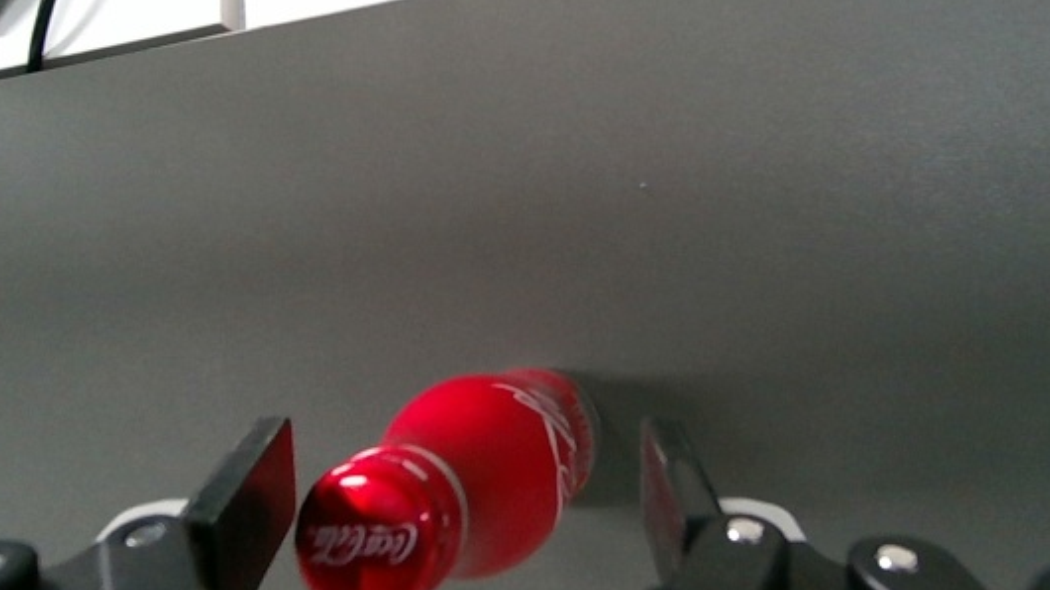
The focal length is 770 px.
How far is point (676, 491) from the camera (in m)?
0.114
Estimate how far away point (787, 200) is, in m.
0.317
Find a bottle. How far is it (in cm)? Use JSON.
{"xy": [472, 474], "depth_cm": 17.4}
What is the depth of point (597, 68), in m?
0.345
